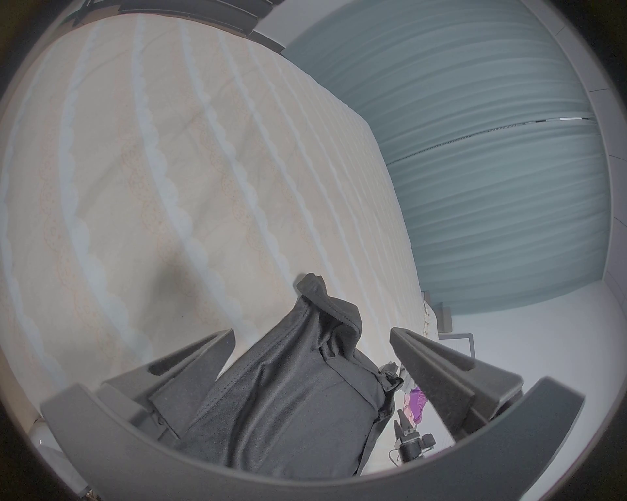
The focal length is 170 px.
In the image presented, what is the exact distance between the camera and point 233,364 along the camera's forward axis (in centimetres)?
12.2

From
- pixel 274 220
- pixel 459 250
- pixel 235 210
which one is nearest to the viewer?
pixel 235 210

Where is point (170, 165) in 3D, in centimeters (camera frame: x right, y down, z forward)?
(-12.2, -7.3, 10.9)

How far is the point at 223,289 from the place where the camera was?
134 millimetres

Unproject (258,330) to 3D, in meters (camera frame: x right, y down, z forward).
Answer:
(-0.053, 0.078, 0.151)

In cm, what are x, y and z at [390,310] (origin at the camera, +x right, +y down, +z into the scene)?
(23.6, 18.3, 47.0)

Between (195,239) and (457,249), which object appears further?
(457,249)

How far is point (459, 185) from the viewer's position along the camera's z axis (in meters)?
1.009

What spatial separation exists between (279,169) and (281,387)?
262mm

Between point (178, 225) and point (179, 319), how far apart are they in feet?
0.241

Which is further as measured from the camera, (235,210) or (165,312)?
(235,210)

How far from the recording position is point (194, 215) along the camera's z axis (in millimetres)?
123

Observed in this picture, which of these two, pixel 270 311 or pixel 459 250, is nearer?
pixel 270 311

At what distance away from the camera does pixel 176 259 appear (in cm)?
10.8

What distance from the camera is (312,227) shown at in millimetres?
246

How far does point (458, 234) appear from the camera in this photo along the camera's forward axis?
116.1cm

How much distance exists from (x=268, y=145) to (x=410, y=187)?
4.565 ft

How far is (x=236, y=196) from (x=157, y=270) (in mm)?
100

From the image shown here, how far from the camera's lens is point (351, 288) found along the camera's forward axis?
30.3 cm

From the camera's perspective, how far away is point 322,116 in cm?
37.1

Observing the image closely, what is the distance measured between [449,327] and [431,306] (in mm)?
325

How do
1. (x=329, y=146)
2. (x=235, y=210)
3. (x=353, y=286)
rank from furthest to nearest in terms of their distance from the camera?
(x=329, y=146)
(x=353, y=286)
(x=235, y=210)

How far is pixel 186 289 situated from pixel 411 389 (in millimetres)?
734
